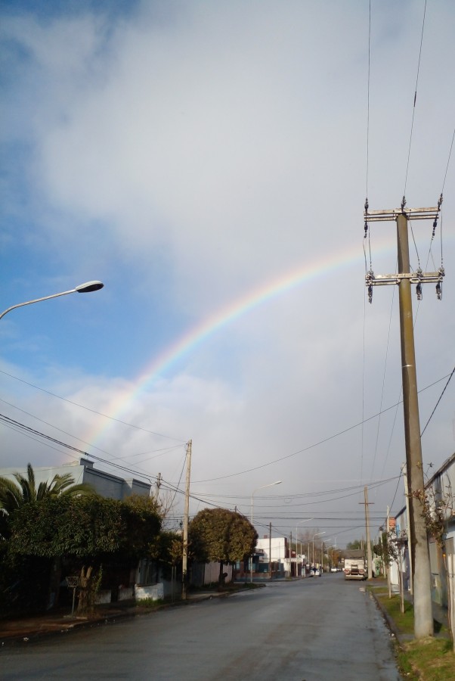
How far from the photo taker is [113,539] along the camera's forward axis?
21.6 meters

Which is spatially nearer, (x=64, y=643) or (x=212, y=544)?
(x=64, y=643)

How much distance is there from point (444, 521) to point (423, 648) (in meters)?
3.36

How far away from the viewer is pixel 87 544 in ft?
69.3

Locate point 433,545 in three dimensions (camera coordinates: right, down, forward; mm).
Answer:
(8253, 8192, 24094)

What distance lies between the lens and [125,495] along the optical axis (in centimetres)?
3556

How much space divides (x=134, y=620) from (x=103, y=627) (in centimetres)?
309

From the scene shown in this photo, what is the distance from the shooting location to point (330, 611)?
26.1 meters

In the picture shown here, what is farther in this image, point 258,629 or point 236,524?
point 236,524

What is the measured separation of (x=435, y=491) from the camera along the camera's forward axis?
1911 centimetres

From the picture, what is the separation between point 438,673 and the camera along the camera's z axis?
9.93 meters

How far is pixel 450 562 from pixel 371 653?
12.3ft

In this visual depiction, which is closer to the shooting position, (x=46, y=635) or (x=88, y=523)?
(x=46, y=635)

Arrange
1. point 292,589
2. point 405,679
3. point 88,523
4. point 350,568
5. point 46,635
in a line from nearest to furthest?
1. point 405,679
2. point 46,635
3. point 88,523
4. point 292,589
5. point 350,568

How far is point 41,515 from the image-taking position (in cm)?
2048

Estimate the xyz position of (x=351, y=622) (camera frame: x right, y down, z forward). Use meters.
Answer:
(4.42, 10.02, 21.39)

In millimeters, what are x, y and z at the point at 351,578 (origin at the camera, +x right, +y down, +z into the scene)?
(16128, 30834, 78000)

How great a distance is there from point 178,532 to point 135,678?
106ft

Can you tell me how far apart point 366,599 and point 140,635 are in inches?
907

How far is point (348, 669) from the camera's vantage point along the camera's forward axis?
457 inches

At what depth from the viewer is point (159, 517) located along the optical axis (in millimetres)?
26906

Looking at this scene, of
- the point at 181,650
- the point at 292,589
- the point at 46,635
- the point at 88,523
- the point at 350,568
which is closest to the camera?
the point at 181,650

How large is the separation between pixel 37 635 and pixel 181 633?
3.92 metres
